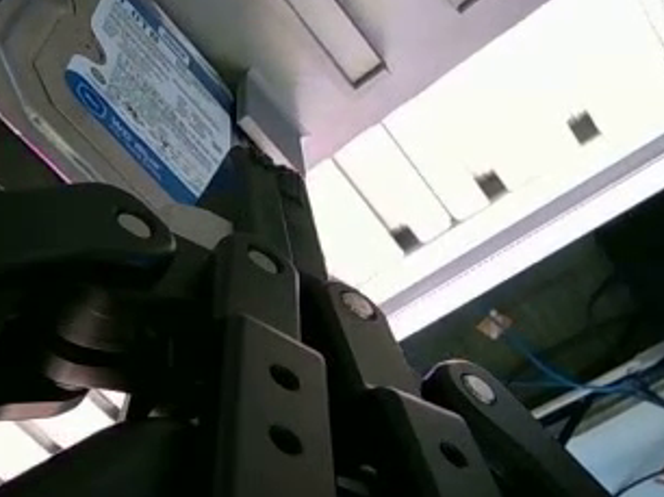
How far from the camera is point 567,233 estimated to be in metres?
0.37

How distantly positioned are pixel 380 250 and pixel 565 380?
3.868 ft

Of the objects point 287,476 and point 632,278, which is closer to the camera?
point 287,476

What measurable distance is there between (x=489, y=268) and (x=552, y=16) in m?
0.11

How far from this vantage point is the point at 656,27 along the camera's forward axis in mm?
329

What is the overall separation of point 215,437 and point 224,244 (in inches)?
1.71

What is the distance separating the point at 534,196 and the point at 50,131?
236 millimetres

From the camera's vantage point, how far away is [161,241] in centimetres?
11.1

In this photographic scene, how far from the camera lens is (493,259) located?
0.37m

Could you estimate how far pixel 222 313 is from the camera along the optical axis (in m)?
0.10

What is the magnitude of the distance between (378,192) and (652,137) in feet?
0.35

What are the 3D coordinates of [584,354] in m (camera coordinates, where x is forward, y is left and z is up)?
(1.461, -0.401, -0.172)

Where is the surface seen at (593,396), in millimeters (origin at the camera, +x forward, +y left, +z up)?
(1326, -376, -216)

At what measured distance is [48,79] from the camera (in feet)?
0.59

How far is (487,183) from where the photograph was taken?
1.171 ft

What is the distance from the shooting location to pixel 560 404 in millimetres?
1198

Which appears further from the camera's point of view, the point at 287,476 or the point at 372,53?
the point at 372,53

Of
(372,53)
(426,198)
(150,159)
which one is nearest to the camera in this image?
(150,159)

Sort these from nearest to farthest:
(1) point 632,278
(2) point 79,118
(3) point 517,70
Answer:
(2) point 79,118, (3) point 517,70, (1) point 632,278

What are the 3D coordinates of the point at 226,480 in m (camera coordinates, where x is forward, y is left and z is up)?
(0.075, 0.009, -0.021)

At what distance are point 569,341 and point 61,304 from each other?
1413 mm

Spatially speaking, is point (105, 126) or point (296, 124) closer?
point (105, 126)

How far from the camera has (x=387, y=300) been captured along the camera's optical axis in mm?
382
